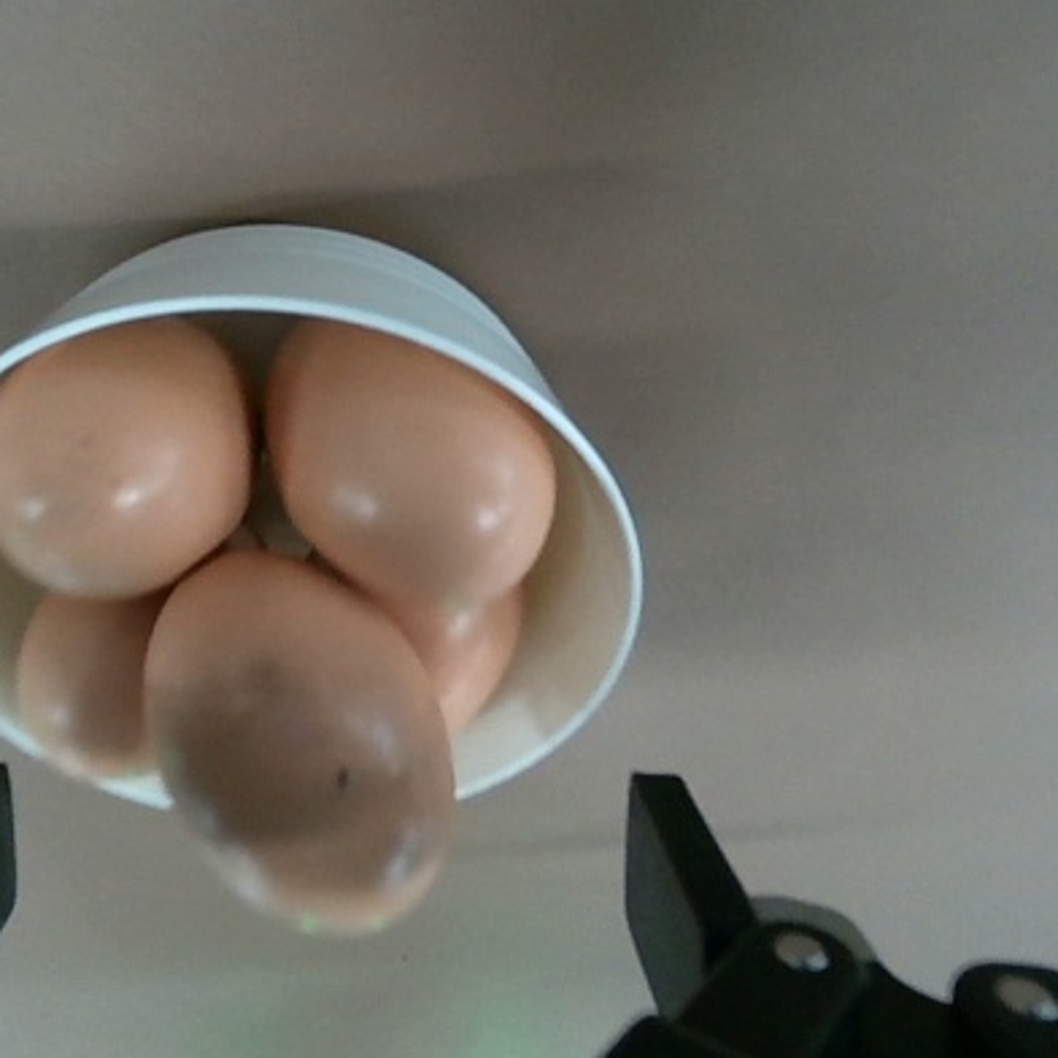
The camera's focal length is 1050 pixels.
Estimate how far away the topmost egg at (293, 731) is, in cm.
15.4
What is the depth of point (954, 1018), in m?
0.098
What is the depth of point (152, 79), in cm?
16.2
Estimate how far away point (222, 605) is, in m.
0.152
